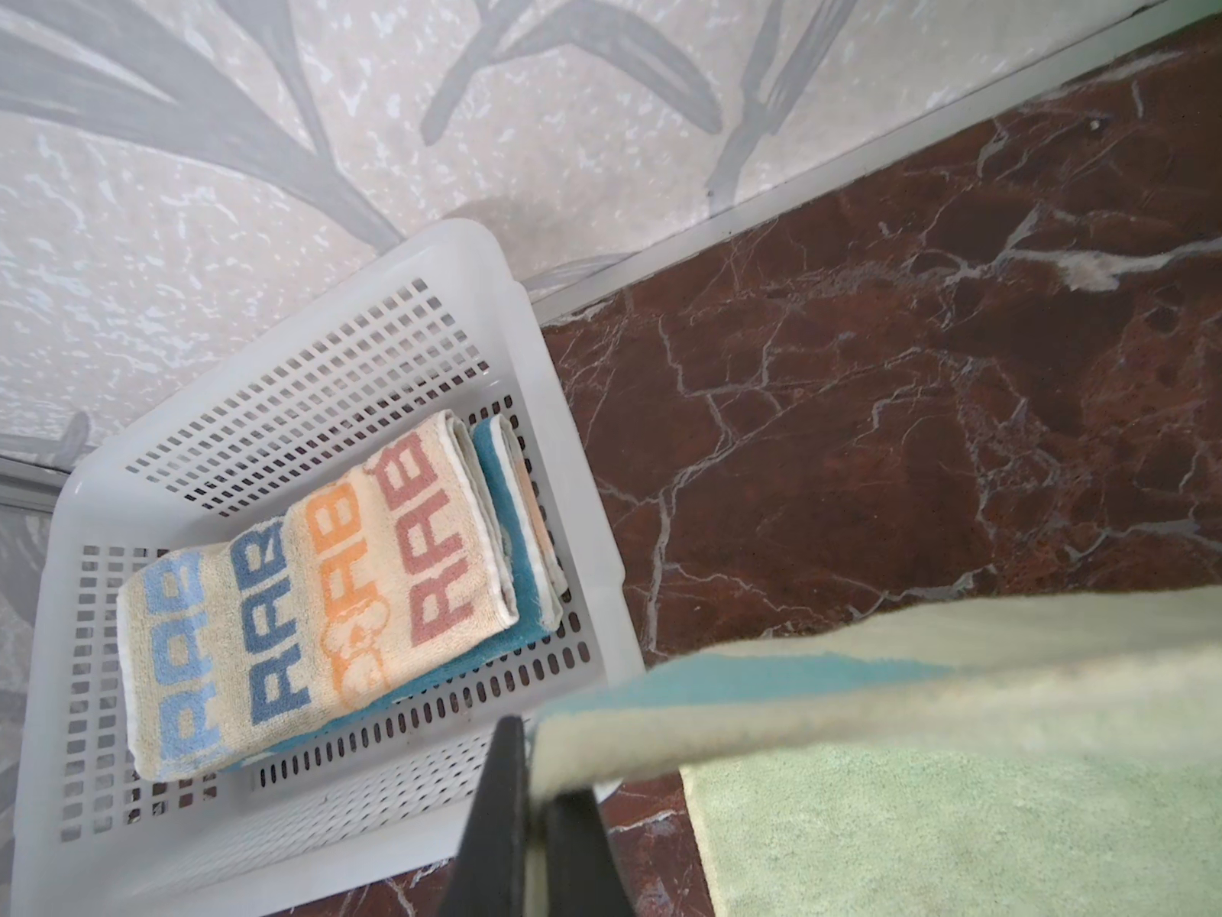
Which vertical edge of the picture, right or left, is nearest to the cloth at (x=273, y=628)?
Left.
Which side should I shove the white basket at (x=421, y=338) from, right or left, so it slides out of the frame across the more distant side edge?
Left.
